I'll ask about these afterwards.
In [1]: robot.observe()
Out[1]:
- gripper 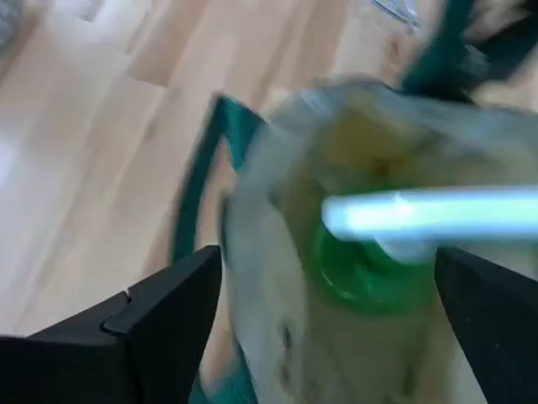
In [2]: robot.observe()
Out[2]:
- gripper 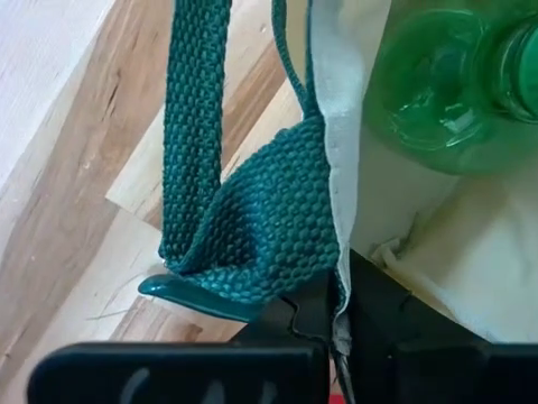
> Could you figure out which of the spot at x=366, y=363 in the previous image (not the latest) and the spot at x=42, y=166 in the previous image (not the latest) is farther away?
the spot at x=42, y=166 in the previous image (not the latest)
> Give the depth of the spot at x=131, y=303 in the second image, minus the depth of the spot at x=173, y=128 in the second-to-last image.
-9.9 cm
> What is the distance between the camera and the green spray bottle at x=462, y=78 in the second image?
roughly 16.5 cm
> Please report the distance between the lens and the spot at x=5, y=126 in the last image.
roughly 19.3 cm
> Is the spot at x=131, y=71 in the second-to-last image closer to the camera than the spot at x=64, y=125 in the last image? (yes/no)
no
